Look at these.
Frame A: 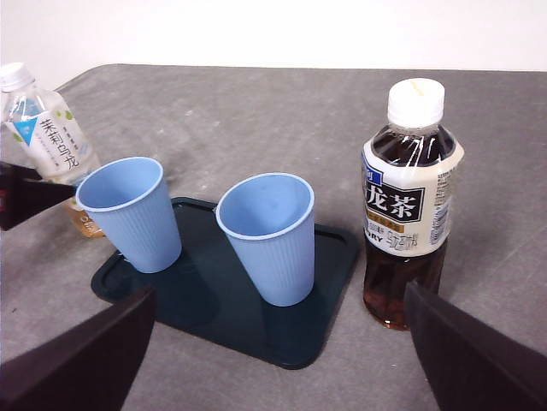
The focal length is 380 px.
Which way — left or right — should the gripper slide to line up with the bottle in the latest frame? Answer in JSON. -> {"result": "right"}
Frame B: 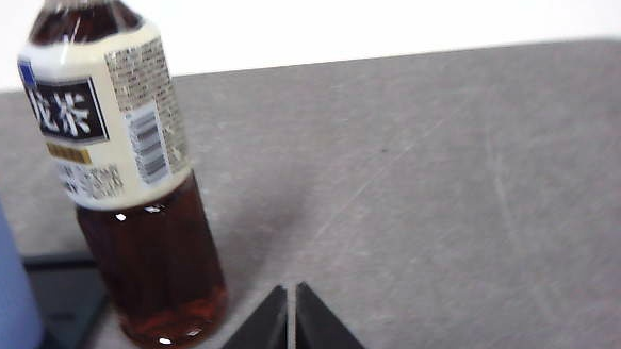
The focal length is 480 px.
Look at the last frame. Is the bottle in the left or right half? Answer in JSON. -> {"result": "left"}
